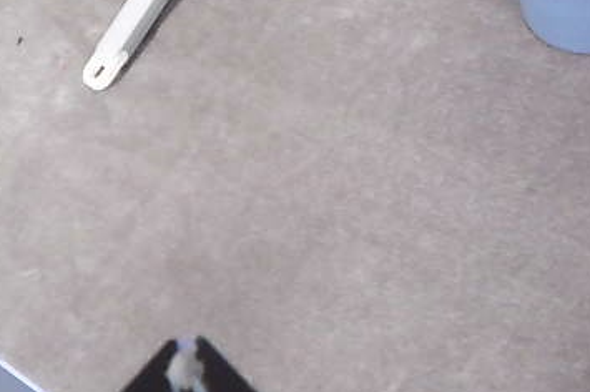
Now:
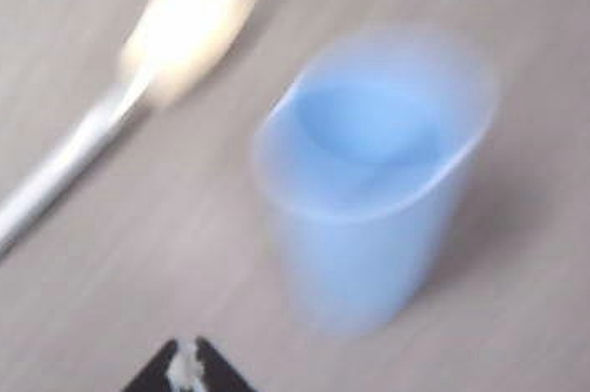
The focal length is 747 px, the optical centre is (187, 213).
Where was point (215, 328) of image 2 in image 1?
[425, 60]
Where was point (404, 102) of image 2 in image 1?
out of view
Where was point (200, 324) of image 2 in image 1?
[406, 59]
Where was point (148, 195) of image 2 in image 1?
out of view
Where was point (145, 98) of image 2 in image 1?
out of view
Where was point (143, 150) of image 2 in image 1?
out of view
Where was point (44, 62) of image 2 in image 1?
out of view
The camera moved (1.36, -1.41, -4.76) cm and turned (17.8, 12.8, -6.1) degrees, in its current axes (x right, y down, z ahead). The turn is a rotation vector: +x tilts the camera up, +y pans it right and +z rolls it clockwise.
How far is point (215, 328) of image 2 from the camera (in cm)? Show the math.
Match in image 1: (425, 60)
Lens distortion: small
Without the rotation = (425, 60) rotated by (-17.8, -12.8, 6.1) degrees = (250, 313)
Disparity in x = 250 - 215 = 35 px
Pixels from centre = 250 - 187 = 63 px
Depth = (focal length * move right - pixels from centre * move ahead) / disparity = (747 * 1.36 - 63 * (-4.76)) / 35 = (1015.92 - (-299.88)) / 35 = 1315.8 / 35 = 37.6 cm
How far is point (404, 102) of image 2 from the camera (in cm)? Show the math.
Match in image 1: out of view, so can't triangulate
Depth by eye ~ 33.9 cm
